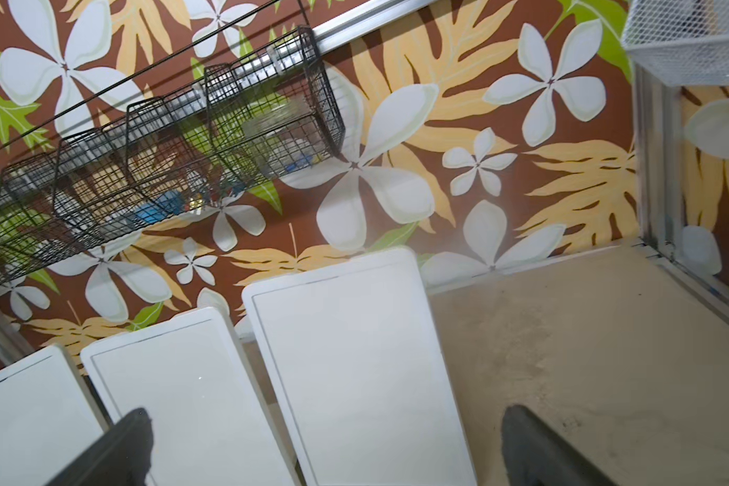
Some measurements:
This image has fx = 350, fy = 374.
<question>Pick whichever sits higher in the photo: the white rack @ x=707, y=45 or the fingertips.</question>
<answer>The white rack @ x=707, y=45.</answer>
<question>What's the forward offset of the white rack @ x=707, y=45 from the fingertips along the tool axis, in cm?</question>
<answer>Approx. 17.6 cm.</answer>
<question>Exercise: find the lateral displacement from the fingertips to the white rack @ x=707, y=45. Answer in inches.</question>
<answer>9.0 in to the right.</answer>
